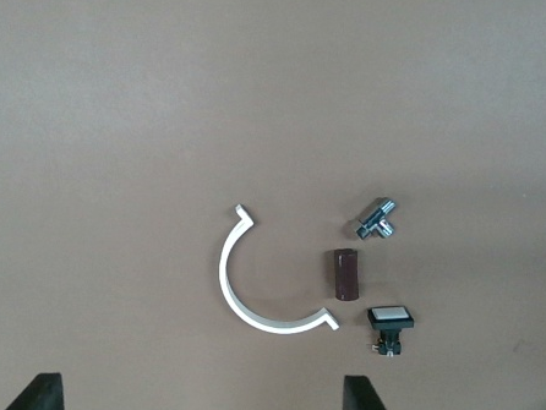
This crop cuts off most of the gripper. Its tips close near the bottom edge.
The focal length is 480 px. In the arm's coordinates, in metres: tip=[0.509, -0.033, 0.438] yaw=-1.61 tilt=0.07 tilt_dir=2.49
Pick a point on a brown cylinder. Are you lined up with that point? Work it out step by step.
Brown cylinder: at (347, 269)
Where the gripper would land: (239, 222)
Gap right in the picture ≈ 0.132 m
Gap up in the picture ≈ -0.059 m
Picture right, in the arm's axes = (cos(yaw), sin(yaw)) = (cos(-1.61), sin(-1.61)) = (-0.039, -0.999)
Picture up, in the arm's axes = (-sin(yaw), cos(yaw)) = (0.999, -0.039)
Move = gap right × picture right + gap up × picture up = 0.132 × (-0.039, -0.999) + (-0.059) × (0.999, -0.039) = (-0.064, -0.130) m
Goal = tip + move = (0.509, -0.033) + (-0.064, -0.130) = (0.445, -0.163) m
Distance to move = √((-0.064)² + (-0.130)²) = 0.145 m
Lined up (within 0.02 m)? 0.145 ≥ 0.02, so no
